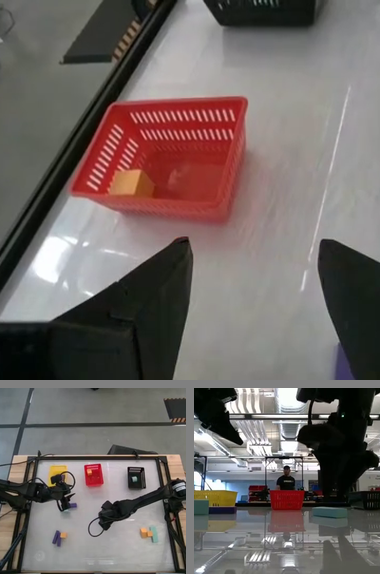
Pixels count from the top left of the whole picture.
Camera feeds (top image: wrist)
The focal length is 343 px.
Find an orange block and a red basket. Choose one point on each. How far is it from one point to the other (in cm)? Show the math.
Orange block: at (131, 184), depth ≈ 32.6 cm
Red basket: at (202, 111), depth ≈ 32.7 cm
Offset in the image plane ≈ 9.7 cm
Depth offset = 32.7 - 32.6 = 0.1 cm
Total distance = √(offset in the image plane² + depth offset²) = √(9.7² + 0.1²) = 9.7 cm
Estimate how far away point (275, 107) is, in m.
0.366
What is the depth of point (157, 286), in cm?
7.2
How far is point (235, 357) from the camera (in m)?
0.256
